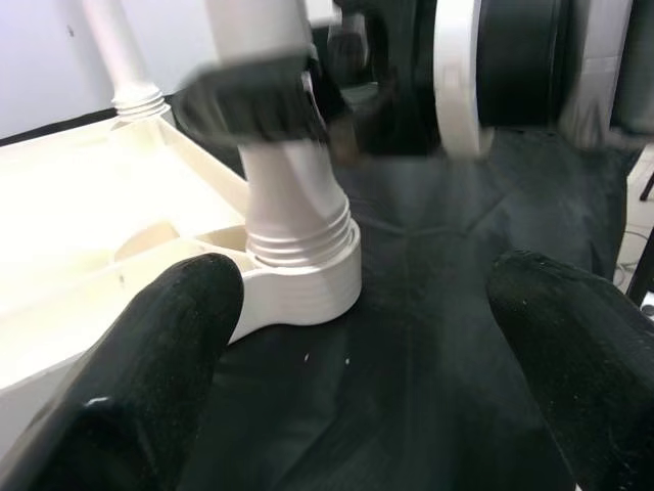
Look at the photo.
(1) So how much further back is pixel [334, 270] than pixel [575, 40], then in centimetres?
Solution: 10.8 centimeters
(2) So how much further back is pixel [250, 202] than pixel [555, 73], then in centimetres?
Solution: 9.4 centimeters
(3) So how much further back is pixel [364, 279] than pixel [214, 310], then in centimetres?
Solution: 16.8 centimeters
(4) Estimate the camera's range to pixel [460, 256]. In centimetres, please.
Solution: 25.9 centimeters
(5) how far between pixel [334, 270] and pixel [364, 279]
In centimetres, please.
Solution: 4.7 centimeters
(6) Measure pixel [555, 73] to pixel [460, 256], straight line. In centimetres, please.
Solution: 16.5 centimeters
